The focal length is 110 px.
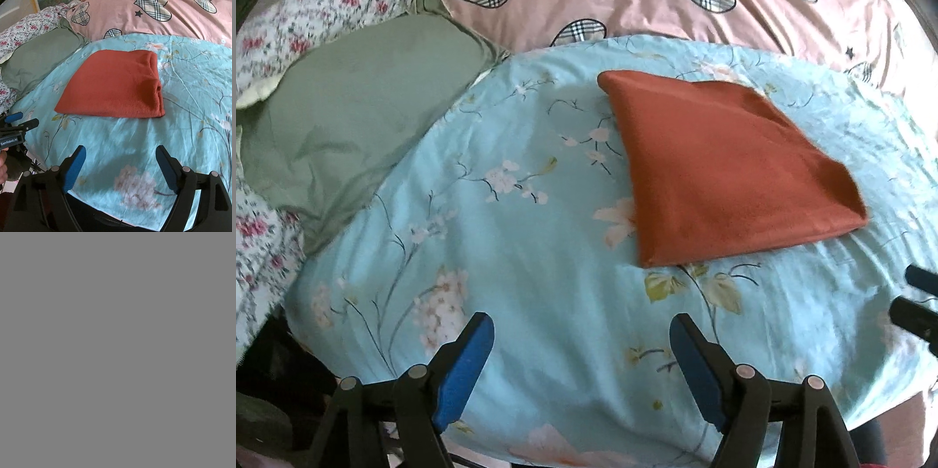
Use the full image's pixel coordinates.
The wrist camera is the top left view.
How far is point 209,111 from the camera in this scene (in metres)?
0.138

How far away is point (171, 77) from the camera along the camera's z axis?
0.248 m

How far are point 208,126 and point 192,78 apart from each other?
0.516ft

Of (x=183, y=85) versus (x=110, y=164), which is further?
(x=183, y=85)

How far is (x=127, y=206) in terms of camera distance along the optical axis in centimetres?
10.0

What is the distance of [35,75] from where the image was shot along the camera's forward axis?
1.461 ft

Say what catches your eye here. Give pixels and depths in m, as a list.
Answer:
- garment (116, 87): 0.216 m

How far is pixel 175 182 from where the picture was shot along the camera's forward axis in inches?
2.33

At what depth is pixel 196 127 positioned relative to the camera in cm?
13.2

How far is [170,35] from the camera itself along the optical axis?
397mm

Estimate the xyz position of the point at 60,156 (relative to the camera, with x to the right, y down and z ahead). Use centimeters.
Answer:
(-10.5, 7.7, 17.9)

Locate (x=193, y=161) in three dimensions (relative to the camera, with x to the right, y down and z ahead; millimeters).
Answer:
(97, 57, 103)

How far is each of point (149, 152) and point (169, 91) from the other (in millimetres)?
147

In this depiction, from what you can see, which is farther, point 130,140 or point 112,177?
point 130,140

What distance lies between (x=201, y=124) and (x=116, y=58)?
29.7 cm

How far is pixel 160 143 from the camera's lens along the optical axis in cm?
13.9

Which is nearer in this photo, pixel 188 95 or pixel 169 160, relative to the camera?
pixel 169 160

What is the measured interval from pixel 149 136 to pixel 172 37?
0.532 m
